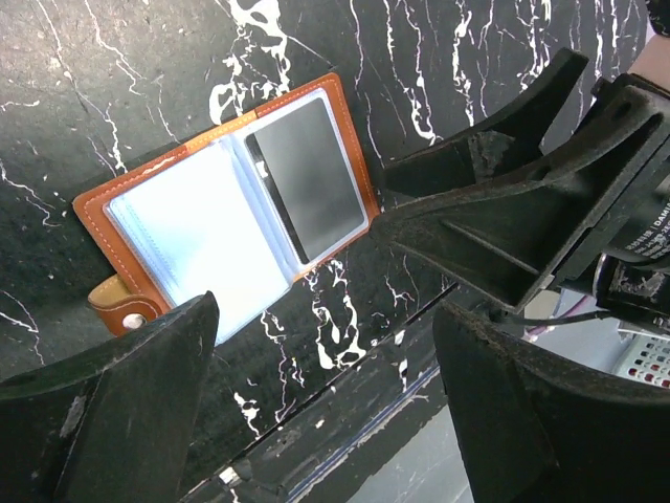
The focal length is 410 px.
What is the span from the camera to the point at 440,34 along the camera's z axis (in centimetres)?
28.8

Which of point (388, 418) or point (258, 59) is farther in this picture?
point (388, 418)

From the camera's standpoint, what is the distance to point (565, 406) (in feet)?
0.215

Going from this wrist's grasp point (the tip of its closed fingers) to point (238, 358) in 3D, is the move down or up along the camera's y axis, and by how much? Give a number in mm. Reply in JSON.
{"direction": "down", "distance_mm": 46}

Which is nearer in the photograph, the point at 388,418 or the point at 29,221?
the point at 29,221

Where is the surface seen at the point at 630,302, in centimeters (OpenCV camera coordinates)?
(26.8, 4.2, 35.8)

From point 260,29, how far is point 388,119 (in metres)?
0.105

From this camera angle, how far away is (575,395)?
0.208 ft

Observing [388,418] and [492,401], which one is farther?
[388,418]

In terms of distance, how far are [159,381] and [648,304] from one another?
402 mm

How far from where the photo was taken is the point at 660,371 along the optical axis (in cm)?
67.4

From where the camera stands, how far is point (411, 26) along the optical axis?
0.271 m

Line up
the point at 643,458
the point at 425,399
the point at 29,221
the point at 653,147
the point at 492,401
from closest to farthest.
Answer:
1. the point at 643,458
2. the point at 492,401
3. the point at 653,147
4. the point at 29,221
5. the point at 425,399

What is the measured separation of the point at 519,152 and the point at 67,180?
0.756ft

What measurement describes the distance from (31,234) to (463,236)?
19.3 cm

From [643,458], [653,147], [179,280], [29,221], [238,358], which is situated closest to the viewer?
[643,458]

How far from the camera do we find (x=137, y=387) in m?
0.089

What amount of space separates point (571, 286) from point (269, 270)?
0.342 metres

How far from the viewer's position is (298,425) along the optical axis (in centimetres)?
30.1

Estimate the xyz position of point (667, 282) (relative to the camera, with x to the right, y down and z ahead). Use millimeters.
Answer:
(286, 24, 341)

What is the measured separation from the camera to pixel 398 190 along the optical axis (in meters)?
0.258

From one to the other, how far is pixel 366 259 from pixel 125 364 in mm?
226

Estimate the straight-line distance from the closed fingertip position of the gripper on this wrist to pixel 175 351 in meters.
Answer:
0.056

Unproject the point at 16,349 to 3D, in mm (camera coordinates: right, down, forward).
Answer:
(-141, 43, 183)

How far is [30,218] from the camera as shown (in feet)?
0.574

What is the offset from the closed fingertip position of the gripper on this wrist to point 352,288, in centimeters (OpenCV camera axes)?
(2.0, 0.6, 14.7)

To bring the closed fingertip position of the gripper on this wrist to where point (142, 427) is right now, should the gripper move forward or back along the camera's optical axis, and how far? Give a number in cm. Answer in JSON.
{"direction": "back", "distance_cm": 5.8}
